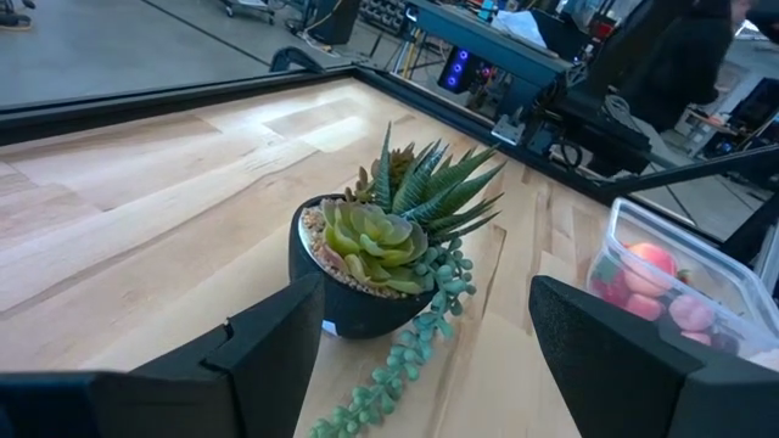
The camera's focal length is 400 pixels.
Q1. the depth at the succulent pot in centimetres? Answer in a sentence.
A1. The depth is 21.8 cm.

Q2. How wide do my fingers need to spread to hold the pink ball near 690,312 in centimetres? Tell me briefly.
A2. 3.5 cm

